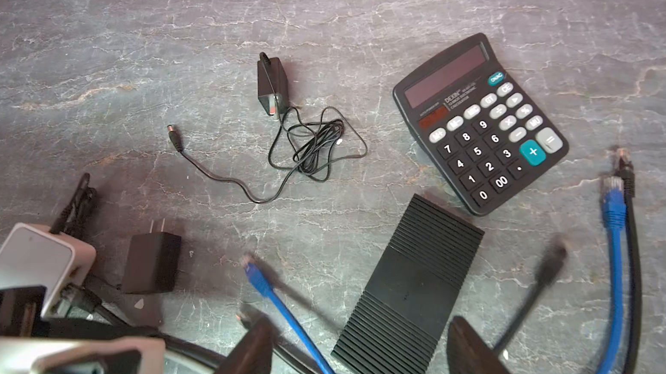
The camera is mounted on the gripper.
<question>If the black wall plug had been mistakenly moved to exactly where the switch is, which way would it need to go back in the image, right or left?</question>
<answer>left</answer>
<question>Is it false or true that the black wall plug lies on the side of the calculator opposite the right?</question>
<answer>true</answer>
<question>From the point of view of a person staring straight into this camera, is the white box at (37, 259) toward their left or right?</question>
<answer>right</answer>
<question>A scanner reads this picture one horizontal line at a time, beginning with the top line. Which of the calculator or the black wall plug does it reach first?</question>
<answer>the calculator</answer>
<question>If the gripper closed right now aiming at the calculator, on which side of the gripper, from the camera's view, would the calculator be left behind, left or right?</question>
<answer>right</answer>
